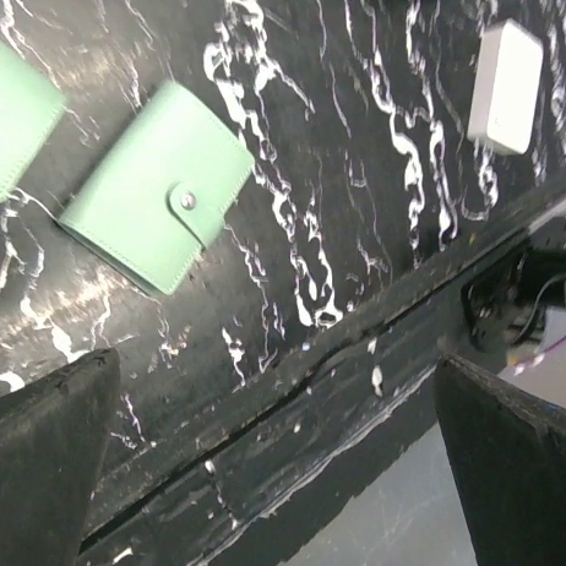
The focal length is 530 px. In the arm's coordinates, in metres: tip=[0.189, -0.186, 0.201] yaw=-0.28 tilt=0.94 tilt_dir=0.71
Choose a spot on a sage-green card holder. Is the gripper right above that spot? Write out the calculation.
Sage-green card holder: pixel (142, 215)
Spot straight below the gripper: (77, 293)
Gap right in the image ≈ 0.032 m
Gap up in the image ≈ 0.045 m
Image right, in the arm's axes = (cos(yaw), sin(yaw)) = (cos(-0.28), sin(-0.28)) = (0.961, -0.276)
Image up, in the arm's axes = (-sin(yaw), cos(yaw)) = (0.276, 0.961)
Move = gap right * image right + gap up * image up = 0.032 * (0.961, -0.276) + 0.045 * (0.276, 0.961) = (0.043, 0.034) m
Goal = tip + move = (0.189, -0.186) + (0.043, 0.034) = (0.232, -0.152) m
Length of the move = sqrt(0.043^2 + 0.034^2) = 0.055 m
Lined up (within 0.02 m)? 0.055 >= 0.02, so no
